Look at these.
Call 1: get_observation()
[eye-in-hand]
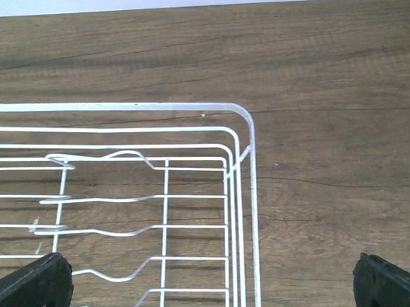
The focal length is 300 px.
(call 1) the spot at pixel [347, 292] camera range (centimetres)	30.3
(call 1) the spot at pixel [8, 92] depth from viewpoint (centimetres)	38.1
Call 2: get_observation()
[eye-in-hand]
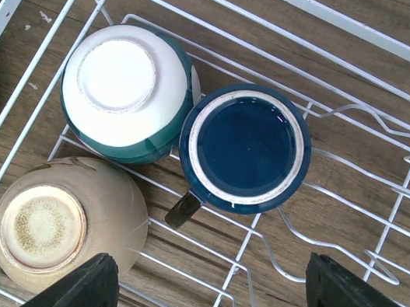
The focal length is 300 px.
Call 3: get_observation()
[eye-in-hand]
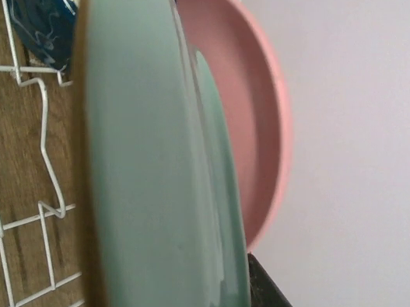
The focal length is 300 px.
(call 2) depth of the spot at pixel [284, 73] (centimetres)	30.5
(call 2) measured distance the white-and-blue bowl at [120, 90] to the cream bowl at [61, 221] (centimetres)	9.9
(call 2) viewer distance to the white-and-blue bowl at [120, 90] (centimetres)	21.4
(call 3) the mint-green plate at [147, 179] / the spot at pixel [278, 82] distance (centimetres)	11.0
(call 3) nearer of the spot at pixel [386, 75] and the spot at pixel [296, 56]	spot at pixel [386, 75]
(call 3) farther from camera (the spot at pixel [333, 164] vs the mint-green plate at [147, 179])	spot at pixel [333, 164]
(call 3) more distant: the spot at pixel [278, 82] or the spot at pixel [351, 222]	spot at pixel [351, 222]
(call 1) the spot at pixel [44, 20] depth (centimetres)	41.7
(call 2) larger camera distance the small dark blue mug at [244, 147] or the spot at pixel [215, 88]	spot at pixel [215, 88]
